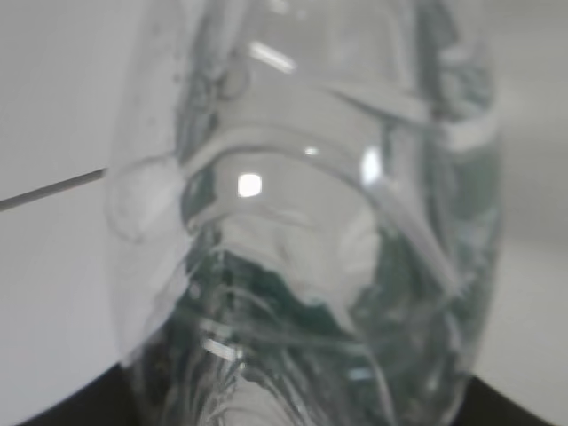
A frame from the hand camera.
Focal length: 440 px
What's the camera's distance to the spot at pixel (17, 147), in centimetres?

34.1 cm.

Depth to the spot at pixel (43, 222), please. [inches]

14.2 in.

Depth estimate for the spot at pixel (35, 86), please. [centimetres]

34.3 cm.

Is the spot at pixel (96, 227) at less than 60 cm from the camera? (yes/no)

Yes.

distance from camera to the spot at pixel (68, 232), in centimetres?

37.4 cm.

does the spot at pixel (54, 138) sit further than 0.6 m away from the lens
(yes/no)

No.

